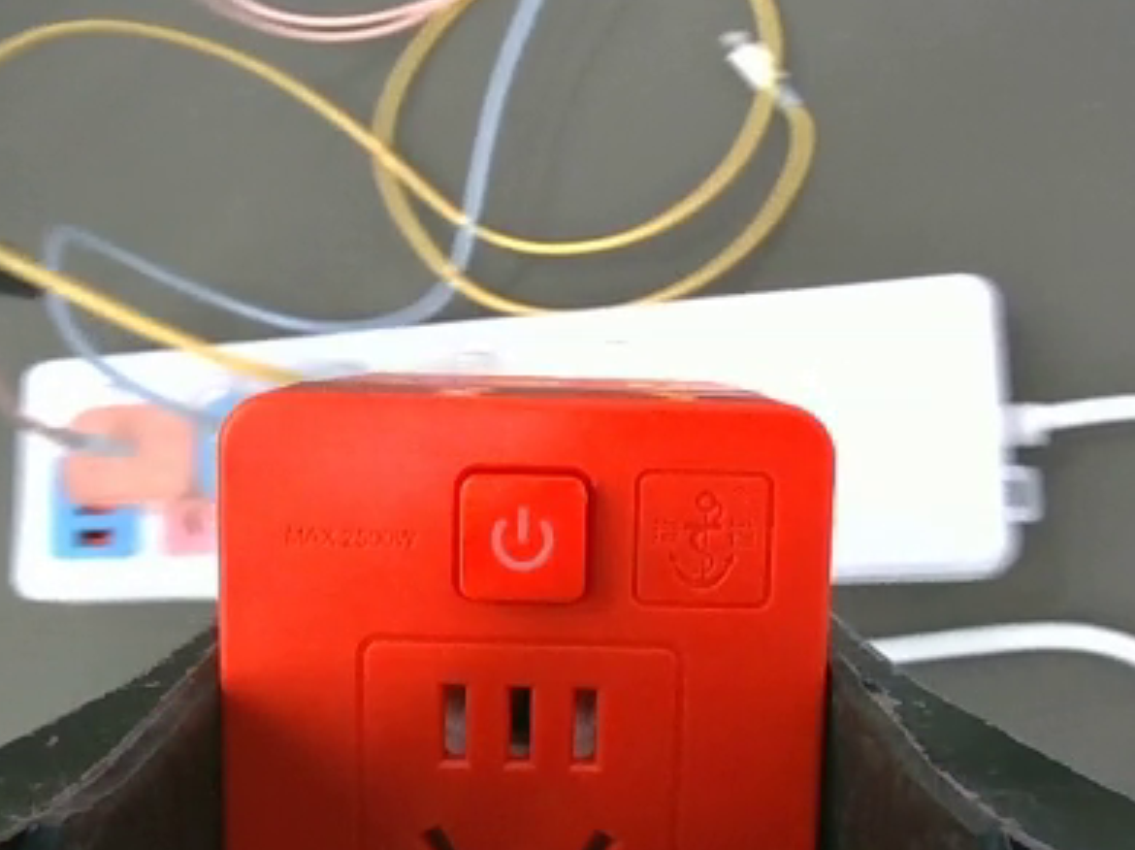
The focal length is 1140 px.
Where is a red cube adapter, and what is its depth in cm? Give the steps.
Position in the image: (531, 604)
Endpoints: (221, 672), (821, 690)
Span in pixels = sqrt((821 - 221)**2 + (690 - 672)**2) = 600 px
Physical span ~ 5.8 cm
Distance = focal length * physical span / span in pixels = 1140 * 5.8 / 600 = 11.0 cm
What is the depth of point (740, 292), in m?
0.342
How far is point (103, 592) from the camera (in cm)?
35.5
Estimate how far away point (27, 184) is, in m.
0.423
